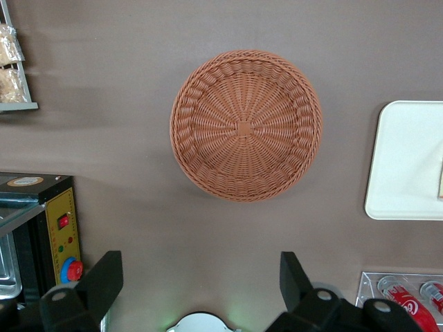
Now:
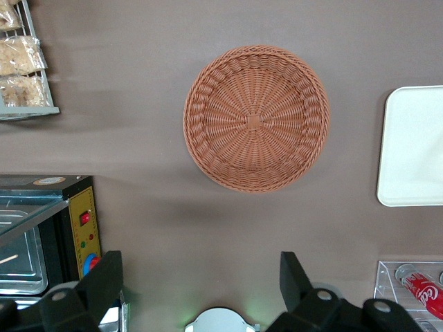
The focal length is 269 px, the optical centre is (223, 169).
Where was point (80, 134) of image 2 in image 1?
[61, 132]
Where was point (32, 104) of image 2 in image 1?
[7, 99]
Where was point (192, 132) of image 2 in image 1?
[179, 137]
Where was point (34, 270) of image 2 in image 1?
[8, 274]
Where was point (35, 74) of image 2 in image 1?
[11, 66]
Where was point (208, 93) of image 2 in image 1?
[198, 97]
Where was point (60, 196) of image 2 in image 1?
[36, 200]
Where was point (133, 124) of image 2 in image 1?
[117, 124]
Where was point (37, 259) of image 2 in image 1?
[10, 264]
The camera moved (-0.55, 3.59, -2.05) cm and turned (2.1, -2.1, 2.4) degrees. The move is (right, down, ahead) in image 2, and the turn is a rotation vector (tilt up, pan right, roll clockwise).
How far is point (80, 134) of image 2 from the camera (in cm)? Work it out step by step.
Match in image 1: (61, 132)
Lens distortion: small
With the camera's turn undone = (61, 132) rotated by (-2.1, 2.1, -2.4) degrees = (74, 149)
Parallax in y = 149 - 134 = 15 px
Pixels from centre = 149 - 169 = -20 px
Depth = (focal length * move down - pixels from centre * move ahead) / parallax = (269 * 3.59 - (-20) * (-2.05)) / 15 = (965.71 - 41) / 15 = 924.71 / 15 = 61.6 cm
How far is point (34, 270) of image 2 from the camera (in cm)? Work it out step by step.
Match in image 1: (8, 274)
Lens distortion: small
With the camera's turn undone = (8, 274) rotated by (-2.1, 2.1, -2.4) degrees = (25, 291)
Parallax in y = 291 - 270 = 21 px
Pixels from centre = 291 - 169 = 122 px
Depth = (focal length * move down - pixels from centre * move ahead) / parallax = (269 * 3.59 - 122 * (-2.05)) / 21 = (965.71 - (-250.1)) / 21 = 1215.81 / 21 = 57.9 cm
